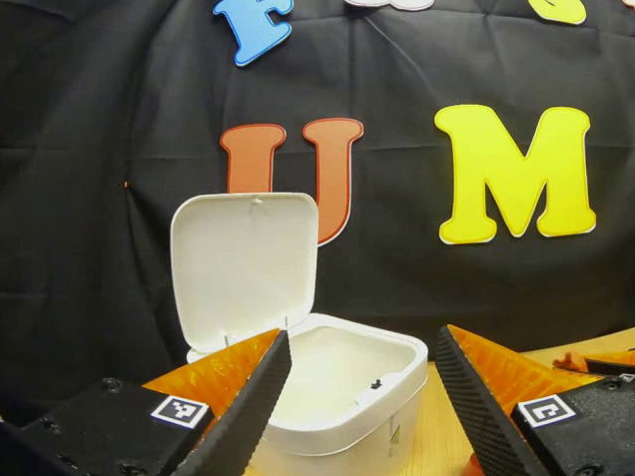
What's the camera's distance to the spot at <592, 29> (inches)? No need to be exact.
Looks like 15 in.

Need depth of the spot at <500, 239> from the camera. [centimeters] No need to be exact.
52 cm.

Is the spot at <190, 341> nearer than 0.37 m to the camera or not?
yes

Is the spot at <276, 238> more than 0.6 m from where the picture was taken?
no

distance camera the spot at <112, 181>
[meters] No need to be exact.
0.63 m or so.

